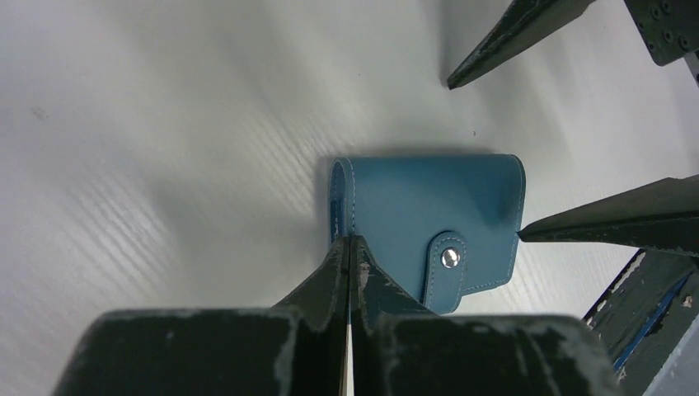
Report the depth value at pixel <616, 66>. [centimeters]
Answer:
Around 24.1 cm.
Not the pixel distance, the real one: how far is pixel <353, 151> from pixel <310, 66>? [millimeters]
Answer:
Around 41 mm.
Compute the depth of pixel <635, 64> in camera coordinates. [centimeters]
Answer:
Around 24.9 cm.
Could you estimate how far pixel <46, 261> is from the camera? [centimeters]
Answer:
Around 12.1 cm.
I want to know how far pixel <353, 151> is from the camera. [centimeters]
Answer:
Around 16.5 cm.
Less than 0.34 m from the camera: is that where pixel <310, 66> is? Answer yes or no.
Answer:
Yes.
